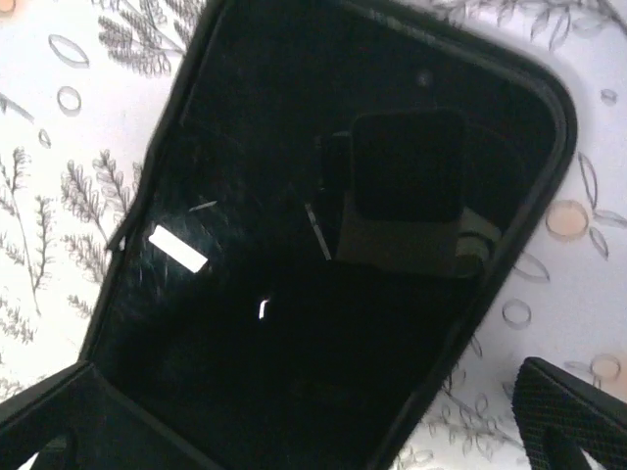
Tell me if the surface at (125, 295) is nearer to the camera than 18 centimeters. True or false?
True
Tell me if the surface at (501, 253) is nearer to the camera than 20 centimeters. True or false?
True
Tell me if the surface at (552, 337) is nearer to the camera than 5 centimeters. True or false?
False
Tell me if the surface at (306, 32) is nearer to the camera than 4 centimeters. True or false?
False
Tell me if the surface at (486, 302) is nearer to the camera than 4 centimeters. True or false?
False
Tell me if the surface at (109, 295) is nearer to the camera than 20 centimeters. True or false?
True
